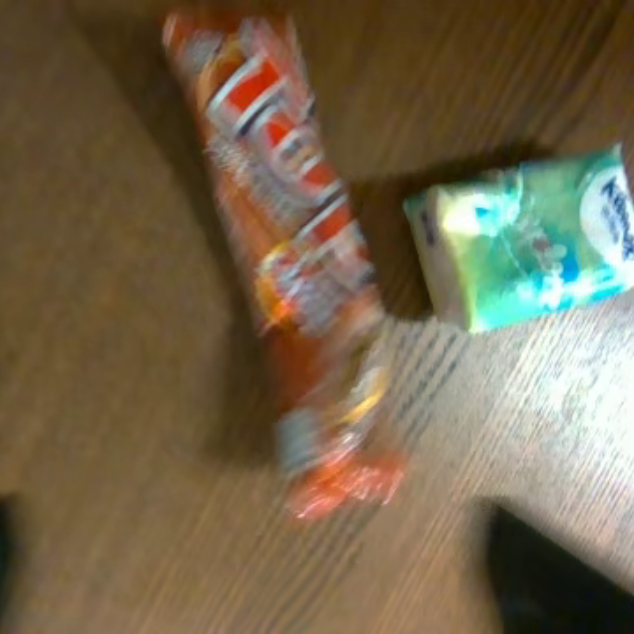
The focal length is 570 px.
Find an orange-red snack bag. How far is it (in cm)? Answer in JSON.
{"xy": [298, 247], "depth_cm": 18.8}
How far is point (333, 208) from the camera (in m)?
0.188
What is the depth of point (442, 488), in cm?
23.2
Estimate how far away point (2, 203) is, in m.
0.205
